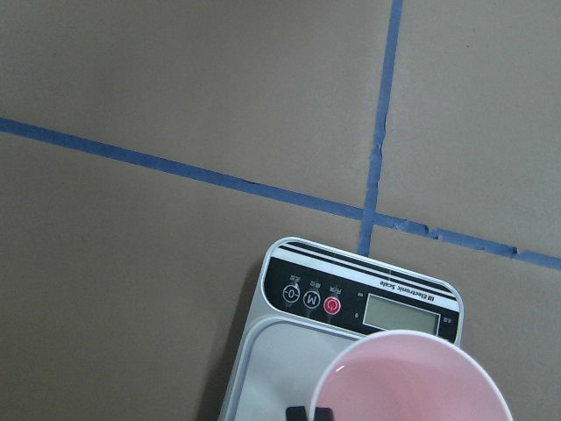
- Camera distance of the surface at (374, 105)? Tell me briefly.
- I'd say 0.347 metres.
- Could you check which is nearer to the camera, the surface at (469, 47) or the surface at (47, 267)? Tell me briefly.
- The nearer one is the surface at (47, 267).
- So is the surface at (232, 45) further from the camera than 0.14 metres, would you say? (Y/N)
- Y.
- How far does the surface at (63, 60) lie from the point of view of this shot? Tell me briefly.
- Around 0.314 metres.
